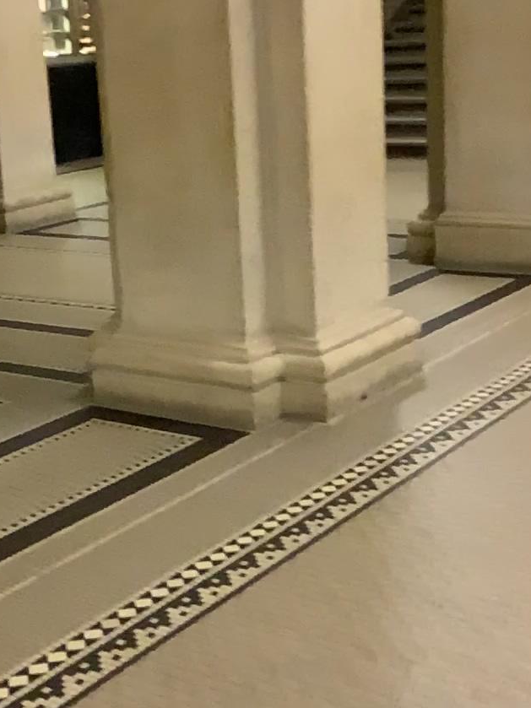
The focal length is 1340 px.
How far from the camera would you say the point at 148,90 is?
4.56 m

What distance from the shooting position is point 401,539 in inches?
141

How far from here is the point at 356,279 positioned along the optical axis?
4.94m

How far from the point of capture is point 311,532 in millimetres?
3650

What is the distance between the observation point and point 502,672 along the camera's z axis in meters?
2.85

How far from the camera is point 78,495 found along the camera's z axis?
157 inches

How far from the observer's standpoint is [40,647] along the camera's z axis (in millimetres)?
3051

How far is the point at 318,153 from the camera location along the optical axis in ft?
14.9
